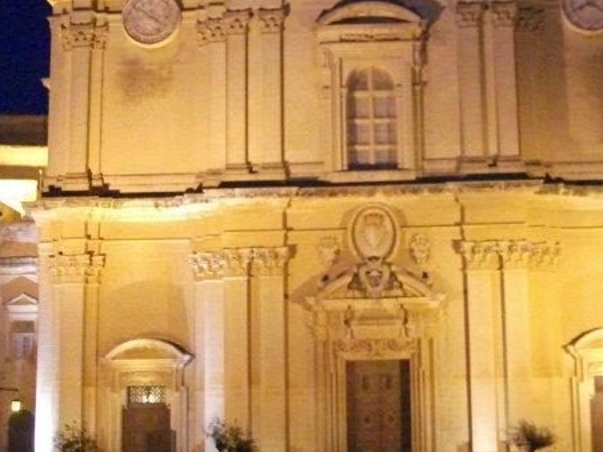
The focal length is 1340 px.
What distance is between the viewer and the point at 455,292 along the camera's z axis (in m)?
34.9

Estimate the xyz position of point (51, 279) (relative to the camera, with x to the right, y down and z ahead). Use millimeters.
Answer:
(-6754, 1435, 36687)

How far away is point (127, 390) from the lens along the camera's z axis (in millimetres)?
36450

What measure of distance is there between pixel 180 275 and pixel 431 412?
7764mm

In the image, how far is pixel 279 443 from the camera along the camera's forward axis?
113 feet

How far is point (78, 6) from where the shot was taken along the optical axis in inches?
1498

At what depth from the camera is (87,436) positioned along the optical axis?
115ft

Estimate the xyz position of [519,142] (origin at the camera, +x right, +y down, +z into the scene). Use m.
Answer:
(5.84, -2.25, 35.71)

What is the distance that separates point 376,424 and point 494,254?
5.40m

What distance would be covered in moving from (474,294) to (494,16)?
298 inches

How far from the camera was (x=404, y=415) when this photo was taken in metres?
35.1

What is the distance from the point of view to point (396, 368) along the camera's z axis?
35.2 metres

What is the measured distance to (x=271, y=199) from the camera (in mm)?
35088

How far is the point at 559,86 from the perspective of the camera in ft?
121

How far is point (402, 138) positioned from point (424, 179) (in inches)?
54.1

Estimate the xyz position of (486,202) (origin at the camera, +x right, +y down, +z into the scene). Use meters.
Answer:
(4.81, -0.62, 34.80)

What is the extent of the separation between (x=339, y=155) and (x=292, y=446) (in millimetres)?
7706

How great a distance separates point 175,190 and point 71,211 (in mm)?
2855
